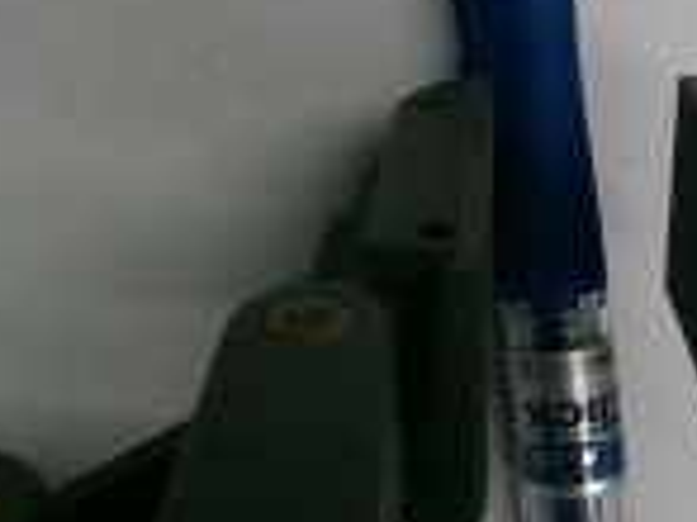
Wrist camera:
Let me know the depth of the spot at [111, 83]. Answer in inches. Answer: ~3.7 in
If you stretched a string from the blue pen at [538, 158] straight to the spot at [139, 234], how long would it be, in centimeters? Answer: ~3.7 cm
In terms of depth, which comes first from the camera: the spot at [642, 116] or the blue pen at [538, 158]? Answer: the blue pen at [538, 158]
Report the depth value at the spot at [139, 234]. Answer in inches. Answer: ~3.8 in
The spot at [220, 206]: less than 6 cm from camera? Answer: no
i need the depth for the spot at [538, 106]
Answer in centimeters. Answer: ~9.3 cm
